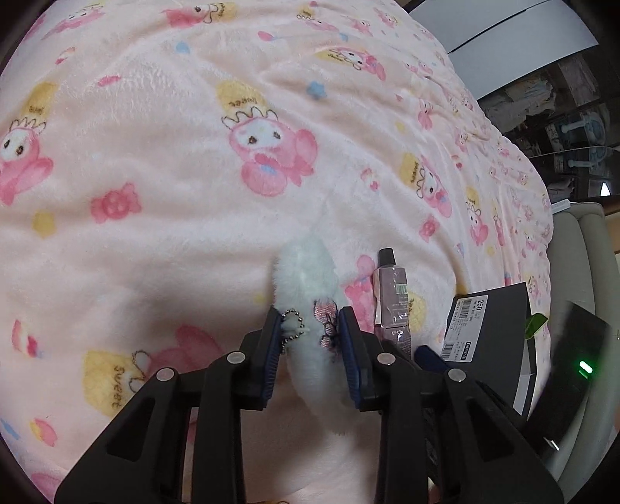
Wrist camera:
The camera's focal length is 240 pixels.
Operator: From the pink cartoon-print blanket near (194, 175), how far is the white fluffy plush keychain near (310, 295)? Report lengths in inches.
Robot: approximately 3.8 in
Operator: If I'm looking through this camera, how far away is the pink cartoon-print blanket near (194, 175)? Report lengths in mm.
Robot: approximately 124 mm
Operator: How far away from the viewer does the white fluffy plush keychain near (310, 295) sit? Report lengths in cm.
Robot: approximately 12.7 cm
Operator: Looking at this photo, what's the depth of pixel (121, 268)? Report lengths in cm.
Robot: approximately 9.7 cm
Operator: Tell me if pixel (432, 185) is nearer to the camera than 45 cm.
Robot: yes
